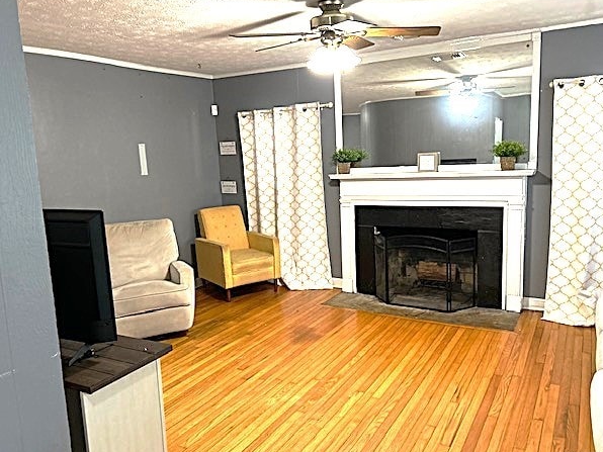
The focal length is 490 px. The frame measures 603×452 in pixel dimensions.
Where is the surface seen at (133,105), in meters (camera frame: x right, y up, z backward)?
(-1.69, 1.21, -4.93)

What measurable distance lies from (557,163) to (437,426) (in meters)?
2.47

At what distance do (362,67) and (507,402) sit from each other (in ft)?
11.1

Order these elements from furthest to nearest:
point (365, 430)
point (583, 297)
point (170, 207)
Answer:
point (170, 207) > point (583, 297) > point (365, 430)

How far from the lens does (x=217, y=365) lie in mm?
3518

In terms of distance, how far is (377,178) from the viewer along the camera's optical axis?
187 inches

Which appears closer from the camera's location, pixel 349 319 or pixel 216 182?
pixel 349 319

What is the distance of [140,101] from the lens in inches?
197

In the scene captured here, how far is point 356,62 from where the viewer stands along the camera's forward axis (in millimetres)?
3158

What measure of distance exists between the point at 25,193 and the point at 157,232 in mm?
3449

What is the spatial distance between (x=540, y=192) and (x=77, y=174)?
4.09 meters

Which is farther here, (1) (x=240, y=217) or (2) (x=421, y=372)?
(1) (x=240, y=217)

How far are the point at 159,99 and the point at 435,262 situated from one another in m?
3.29

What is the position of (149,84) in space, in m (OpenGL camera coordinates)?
(-1.57, 1.46, -5.07)

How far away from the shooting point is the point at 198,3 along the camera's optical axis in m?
2.96

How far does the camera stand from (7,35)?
114 cm

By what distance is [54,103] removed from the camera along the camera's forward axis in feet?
14.0

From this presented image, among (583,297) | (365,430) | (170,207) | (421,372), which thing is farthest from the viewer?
(170,207)

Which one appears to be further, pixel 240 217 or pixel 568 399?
pixel 240 217

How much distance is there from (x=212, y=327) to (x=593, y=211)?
10.8ft

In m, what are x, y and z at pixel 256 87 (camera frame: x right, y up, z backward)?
(-0.51, 1.56, -5.53)

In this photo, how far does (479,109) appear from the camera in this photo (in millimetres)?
4363

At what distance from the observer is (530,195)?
4.21m
